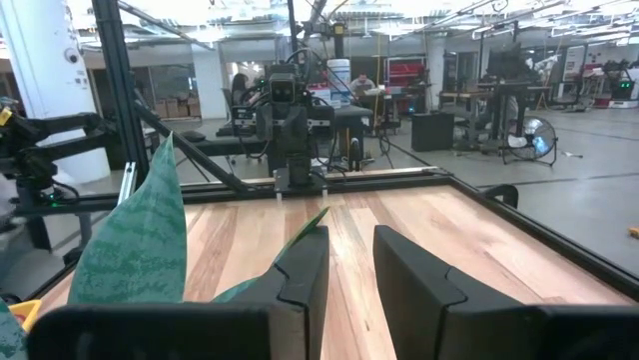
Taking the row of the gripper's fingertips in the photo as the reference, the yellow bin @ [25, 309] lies below it.
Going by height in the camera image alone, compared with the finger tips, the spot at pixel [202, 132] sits higher.
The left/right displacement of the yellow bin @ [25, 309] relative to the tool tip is 30.2 cm left.
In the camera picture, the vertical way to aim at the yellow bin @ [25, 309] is down.
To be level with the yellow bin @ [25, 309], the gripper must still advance 15.6 cm.
